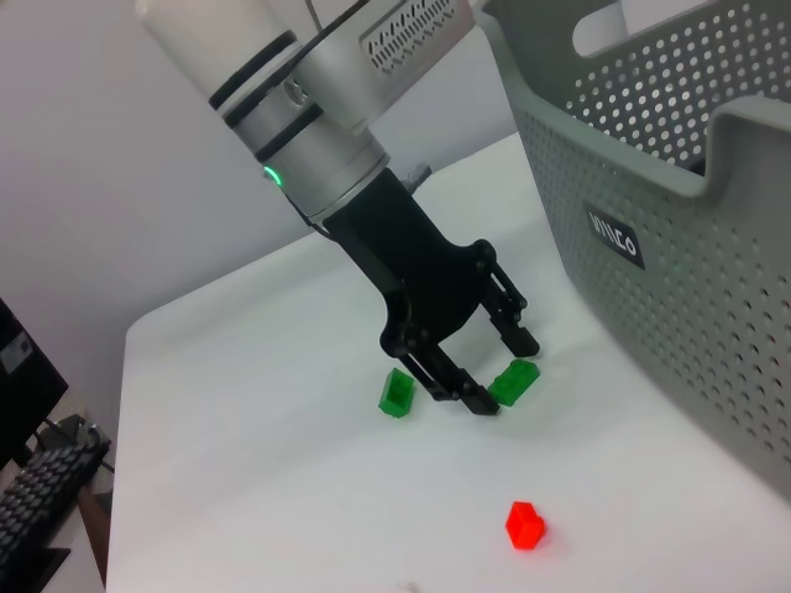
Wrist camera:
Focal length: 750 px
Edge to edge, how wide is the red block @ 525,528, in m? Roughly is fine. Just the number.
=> 0.02
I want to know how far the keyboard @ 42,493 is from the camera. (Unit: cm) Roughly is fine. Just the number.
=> 95
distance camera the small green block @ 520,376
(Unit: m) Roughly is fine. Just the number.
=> 0.45
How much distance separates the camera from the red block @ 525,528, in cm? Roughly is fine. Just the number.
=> 36
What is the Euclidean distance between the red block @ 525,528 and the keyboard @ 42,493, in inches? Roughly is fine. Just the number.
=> 31
